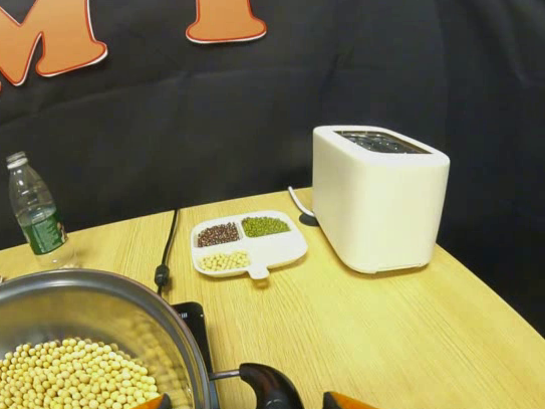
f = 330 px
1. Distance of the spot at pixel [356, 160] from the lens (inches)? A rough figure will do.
11 in
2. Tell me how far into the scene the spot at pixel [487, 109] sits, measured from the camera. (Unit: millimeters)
623 mm
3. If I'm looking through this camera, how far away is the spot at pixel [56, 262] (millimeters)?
377 mm
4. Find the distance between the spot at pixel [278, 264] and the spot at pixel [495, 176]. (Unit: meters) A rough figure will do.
0.64 m
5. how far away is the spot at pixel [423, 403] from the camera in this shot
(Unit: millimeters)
181 mm
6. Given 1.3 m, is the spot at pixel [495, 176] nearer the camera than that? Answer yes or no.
yes
